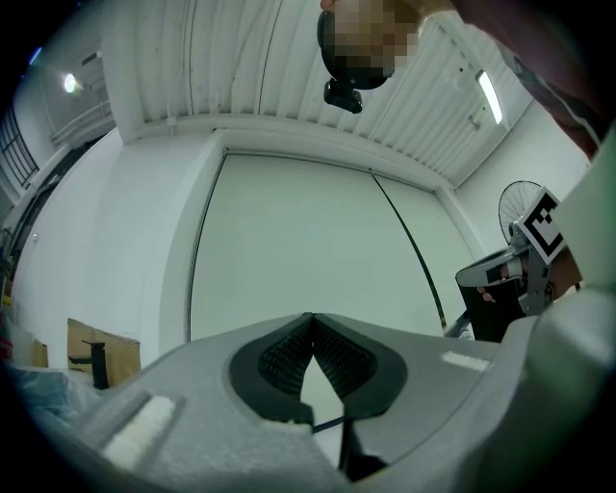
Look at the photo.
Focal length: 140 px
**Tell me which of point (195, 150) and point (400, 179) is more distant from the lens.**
Point (400, 179).

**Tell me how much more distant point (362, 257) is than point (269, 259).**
About 0.188 m.

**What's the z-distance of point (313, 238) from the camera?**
About 0.951 m.

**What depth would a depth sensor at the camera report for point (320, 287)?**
About 0.799 m.

